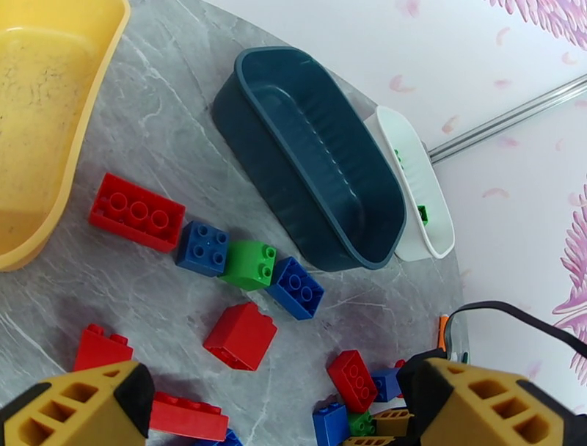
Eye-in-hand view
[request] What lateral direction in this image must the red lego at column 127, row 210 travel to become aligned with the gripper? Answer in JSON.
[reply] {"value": "right"}
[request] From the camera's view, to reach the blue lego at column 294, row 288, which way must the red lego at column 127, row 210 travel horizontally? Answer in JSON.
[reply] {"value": "right"}
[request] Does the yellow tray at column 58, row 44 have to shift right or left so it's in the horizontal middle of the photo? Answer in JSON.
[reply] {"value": "right"}
